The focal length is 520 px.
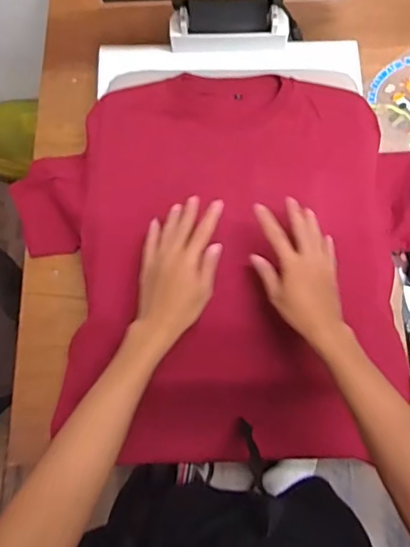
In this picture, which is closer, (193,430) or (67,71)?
(193,430)

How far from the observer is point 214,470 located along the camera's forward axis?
61.39 inches

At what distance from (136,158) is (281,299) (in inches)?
11.63

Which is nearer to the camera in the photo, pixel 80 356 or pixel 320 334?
pixel 320 334

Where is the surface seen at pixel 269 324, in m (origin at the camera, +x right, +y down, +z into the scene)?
(0.095, 0.073, 0.773)

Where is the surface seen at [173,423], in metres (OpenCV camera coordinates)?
(-0.043, 0.210, 0.774)

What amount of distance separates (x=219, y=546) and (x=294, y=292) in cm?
27.1

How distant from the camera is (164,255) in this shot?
0.646 m

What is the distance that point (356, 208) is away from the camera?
2.366 feet

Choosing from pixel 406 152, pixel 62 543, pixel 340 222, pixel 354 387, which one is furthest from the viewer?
pixel 406 152

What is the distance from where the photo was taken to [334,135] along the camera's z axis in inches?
29.53

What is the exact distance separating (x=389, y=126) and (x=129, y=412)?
2.088 feet

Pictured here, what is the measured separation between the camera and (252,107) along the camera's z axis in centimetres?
76.1

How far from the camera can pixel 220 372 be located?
77.9 cm

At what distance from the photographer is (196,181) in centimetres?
75.5

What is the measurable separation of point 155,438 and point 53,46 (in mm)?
681

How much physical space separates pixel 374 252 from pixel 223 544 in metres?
0.401

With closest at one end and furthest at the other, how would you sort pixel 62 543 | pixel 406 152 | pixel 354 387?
1. pixel 62 543
2. pixel 354 387
3. pixel 406 152

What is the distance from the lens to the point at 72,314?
0.849 metres

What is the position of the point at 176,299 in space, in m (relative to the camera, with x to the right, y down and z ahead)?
(-0.032, 0.029, 0.620)

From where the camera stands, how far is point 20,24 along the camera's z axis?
1.689m

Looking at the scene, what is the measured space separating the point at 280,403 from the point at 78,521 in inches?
13.81

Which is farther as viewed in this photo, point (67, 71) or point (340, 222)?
point (67, 71)
